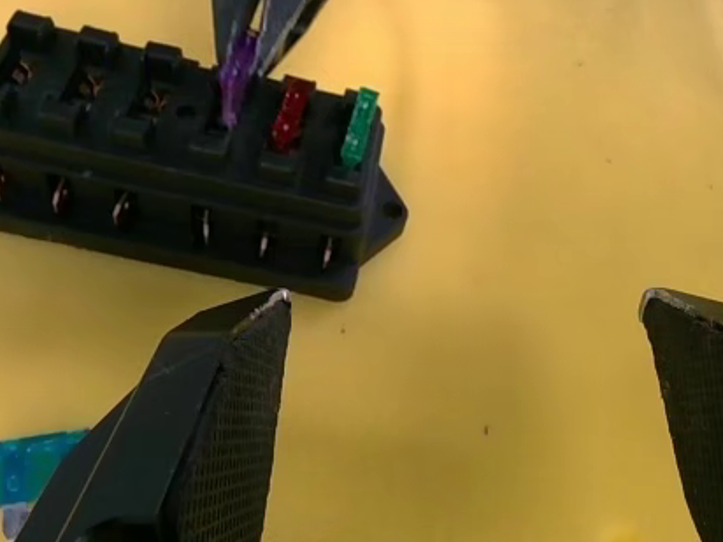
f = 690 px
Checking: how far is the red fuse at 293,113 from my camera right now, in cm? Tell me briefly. 15.7 cm or so.
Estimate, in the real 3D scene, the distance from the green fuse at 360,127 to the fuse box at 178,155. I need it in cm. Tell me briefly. Roughly 4.1 cm.
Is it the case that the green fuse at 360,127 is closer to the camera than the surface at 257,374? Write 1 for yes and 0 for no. 0
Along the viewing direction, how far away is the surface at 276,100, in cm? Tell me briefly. It's about 16.2 cm away.
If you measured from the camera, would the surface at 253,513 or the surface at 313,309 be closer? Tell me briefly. The surface at 253,513 is nearer.
